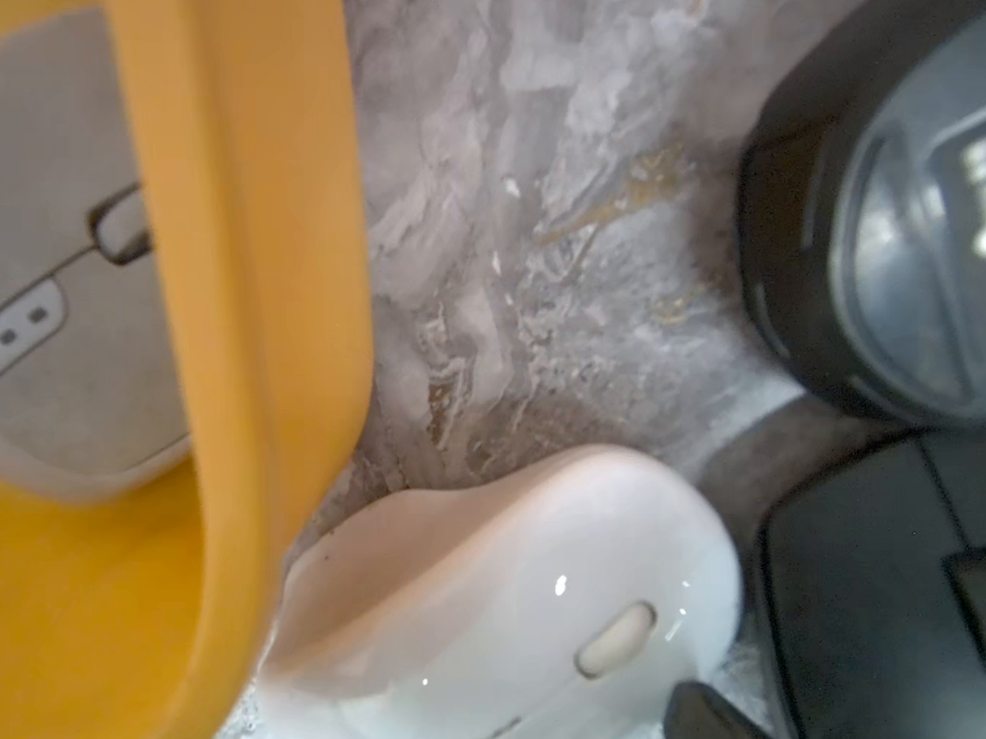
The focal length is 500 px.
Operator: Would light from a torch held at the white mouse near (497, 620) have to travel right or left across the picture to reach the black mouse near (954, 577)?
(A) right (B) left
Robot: (A) right
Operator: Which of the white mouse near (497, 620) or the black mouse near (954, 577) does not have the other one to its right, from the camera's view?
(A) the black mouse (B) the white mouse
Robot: (A) the black mouse
